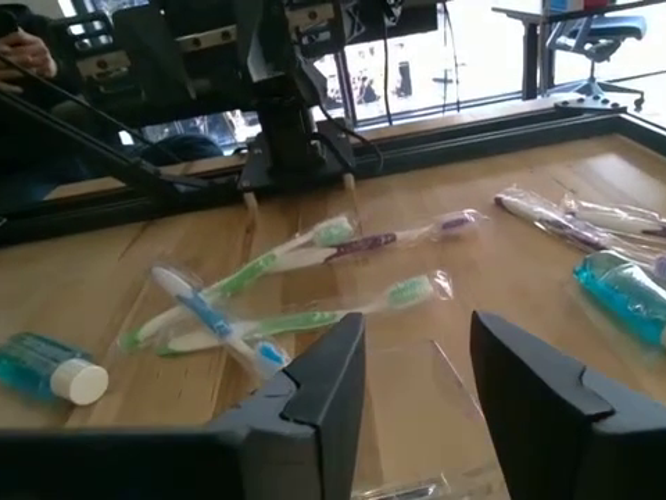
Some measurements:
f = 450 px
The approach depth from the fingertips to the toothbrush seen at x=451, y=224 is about 267mm.
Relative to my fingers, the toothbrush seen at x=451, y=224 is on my right.
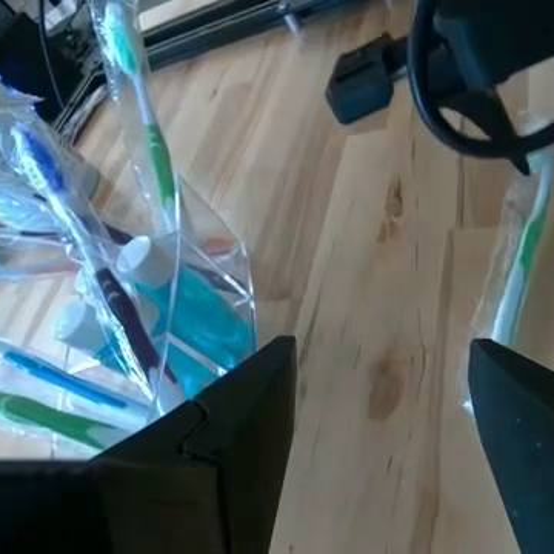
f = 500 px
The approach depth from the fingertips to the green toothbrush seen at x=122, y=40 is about 157mm.
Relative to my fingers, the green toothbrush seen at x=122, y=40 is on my left.
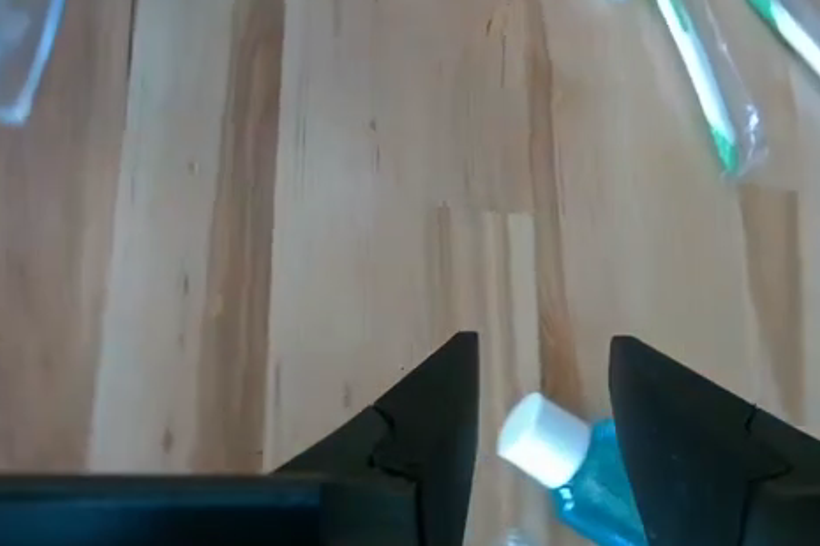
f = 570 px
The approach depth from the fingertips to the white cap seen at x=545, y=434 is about 52mm.
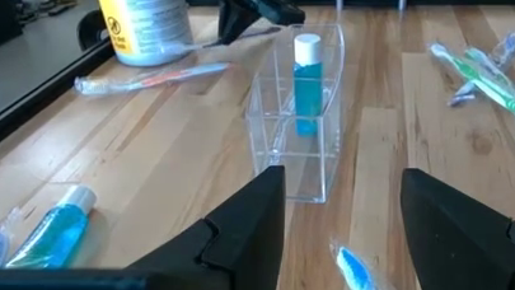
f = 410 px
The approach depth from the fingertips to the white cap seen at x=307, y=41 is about 264mm.
